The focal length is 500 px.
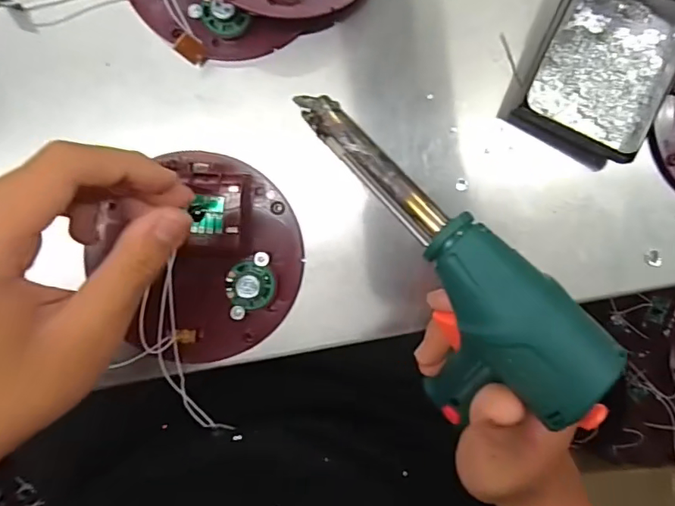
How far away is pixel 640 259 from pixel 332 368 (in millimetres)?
236

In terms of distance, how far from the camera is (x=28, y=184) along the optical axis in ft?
0.66

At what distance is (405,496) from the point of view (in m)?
0.36

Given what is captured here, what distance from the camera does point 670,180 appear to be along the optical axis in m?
0.29

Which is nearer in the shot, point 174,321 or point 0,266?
point 0,266

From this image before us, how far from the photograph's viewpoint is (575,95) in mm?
278

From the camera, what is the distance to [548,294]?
7.50 inches

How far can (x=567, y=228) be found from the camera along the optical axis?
298 millimetres

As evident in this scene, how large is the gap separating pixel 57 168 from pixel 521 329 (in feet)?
0.61

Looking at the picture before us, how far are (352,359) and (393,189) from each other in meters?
0.22

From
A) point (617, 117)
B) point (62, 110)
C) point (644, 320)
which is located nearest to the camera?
point (617, 117)

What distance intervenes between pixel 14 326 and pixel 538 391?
196mm

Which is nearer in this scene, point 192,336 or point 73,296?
point 73,296

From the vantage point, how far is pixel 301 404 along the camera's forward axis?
0.40m

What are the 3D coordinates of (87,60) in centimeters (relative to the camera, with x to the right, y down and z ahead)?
(-31.7, -24.9, 67.8)

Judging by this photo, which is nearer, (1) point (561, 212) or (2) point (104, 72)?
(1) point (561, 212)

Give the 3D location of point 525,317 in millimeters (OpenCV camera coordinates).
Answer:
(72, 24, 186)

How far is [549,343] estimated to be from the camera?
18.2cm

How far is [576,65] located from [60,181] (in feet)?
0.88

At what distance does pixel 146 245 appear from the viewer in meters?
0.23

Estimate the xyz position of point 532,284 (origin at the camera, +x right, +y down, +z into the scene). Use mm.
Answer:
(77, 12, 191)

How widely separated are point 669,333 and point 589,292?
0.42 metres

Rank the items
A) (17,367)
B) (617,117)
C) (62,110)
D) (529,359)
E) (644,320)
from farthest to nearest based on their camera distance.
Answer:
(62,110) → (644,320) → (617,117) → (17,367) → (529,359)
